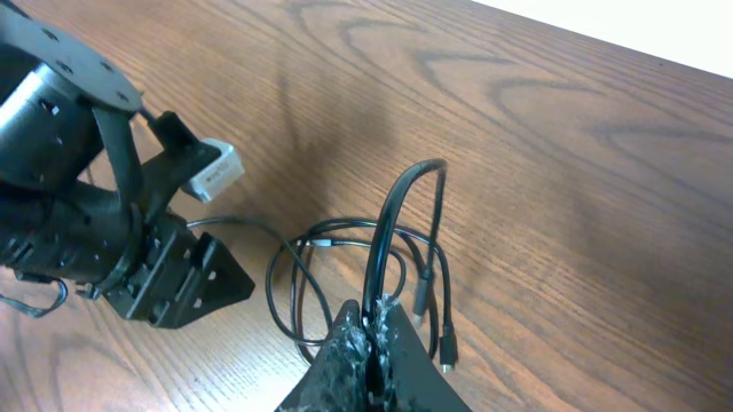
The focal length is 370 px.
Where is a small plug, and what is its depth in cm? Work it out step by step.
Position in the image: (449, 343)
Edges: (448, 325), (448, 371)
Size in pixels = 371 − 325 = 46 px
Actual size ≈ 3.4 cm
Distance = focal length × actual size / size in pixels = 370 × 3.4 / 46 = 27.3 cm
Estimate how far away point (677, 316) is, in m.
0.27
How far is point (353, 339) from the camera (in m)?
0.08
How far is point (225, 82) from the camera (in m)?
0.46
